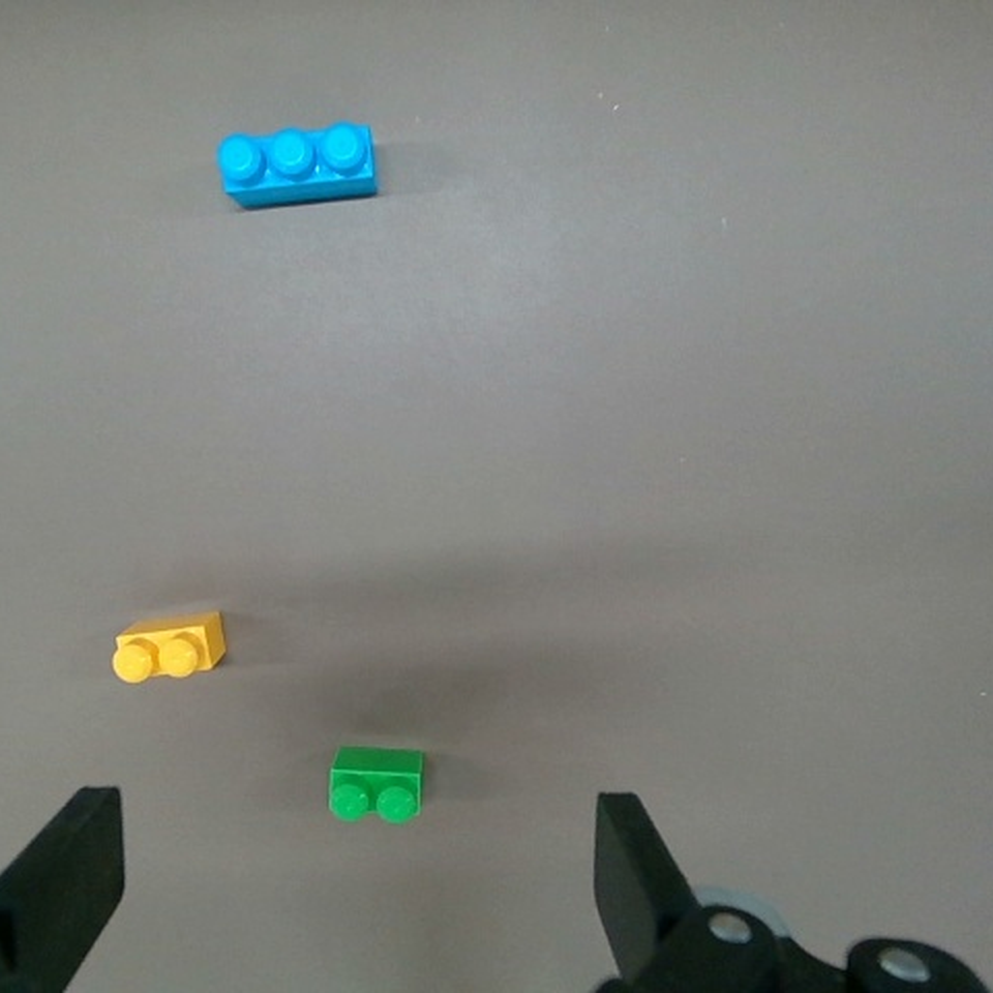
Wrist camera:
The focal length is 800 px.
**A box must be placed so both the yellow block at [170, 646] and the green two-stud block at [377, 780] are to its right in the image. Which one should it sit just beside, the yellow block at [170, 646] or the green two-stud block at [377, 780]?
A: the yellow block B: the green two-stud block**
A

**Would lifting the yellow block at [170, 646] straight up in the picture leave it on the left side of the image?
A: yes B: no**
A

